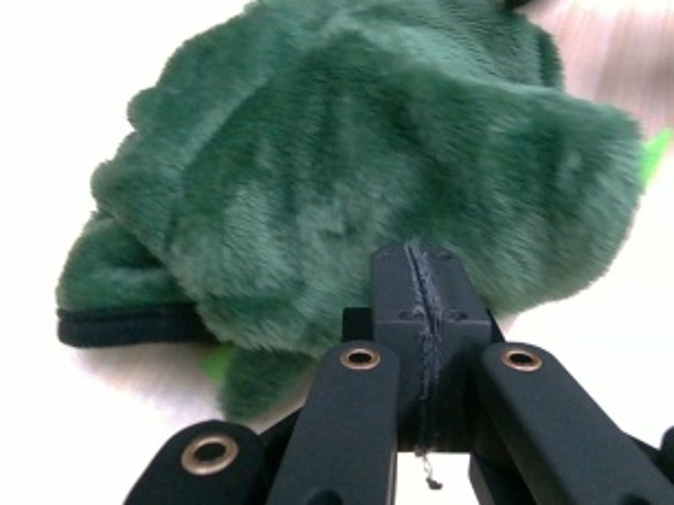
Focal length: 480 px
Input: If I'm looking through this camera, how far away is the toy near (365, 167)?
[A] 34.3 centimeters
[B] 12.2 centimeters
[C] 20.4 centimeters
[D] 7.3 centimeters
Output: B
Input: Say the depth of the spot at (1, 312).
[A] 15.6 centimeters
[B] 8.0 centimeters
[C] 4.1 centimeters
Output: A
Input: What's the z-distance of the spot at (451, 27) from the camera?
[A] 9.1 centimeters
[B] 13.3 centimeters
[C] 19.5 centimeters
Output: B
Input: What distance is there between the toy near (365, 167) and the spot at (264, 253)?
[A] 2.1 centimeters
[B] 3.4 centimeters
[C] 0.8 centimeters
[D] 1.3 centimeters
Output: B
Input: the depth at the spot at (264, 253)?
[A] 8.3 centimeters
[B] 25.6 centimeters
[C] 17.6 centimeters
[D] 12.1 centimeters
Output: D
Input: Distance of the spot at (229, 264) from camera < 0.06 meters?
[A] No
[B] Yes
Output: A
